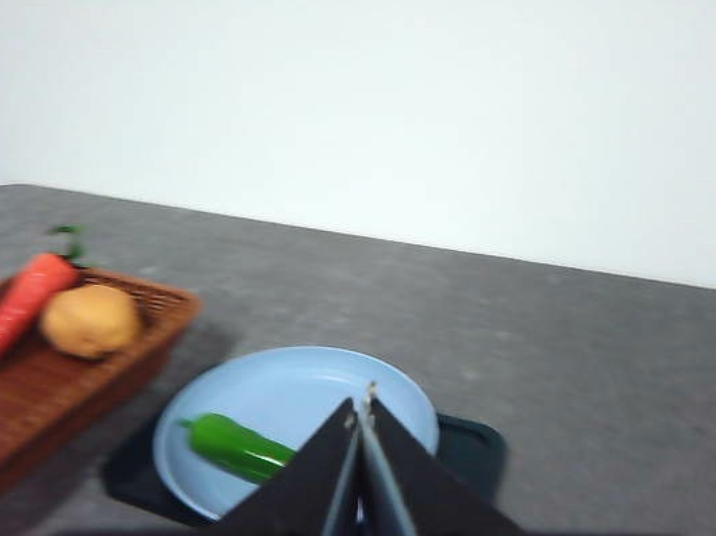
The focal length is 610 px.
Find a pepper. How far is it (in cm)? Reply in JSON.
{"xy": [231, 446], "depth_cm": 41.7}
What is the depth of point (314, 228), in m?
0.852
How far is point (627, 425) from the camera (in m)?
0.490
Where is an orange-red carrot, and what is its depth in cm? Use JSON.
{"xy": [47, 274], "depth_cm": 54.1}
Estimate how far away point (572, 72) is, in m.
0.650
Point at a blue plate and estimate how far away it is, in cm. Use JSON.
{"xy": [283, 392], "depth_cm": 50.2}
